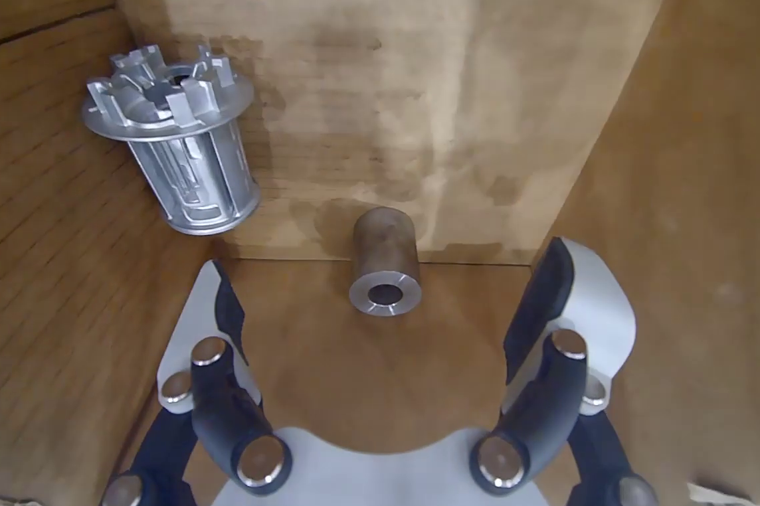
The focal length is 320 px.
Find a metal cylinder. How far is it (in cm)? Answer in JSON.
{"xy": [388, 234], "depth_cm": 21.9}
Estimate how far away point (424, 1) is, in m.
0.142
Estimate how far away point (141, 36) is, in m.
0.150
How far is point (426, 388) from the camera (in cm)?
20.6
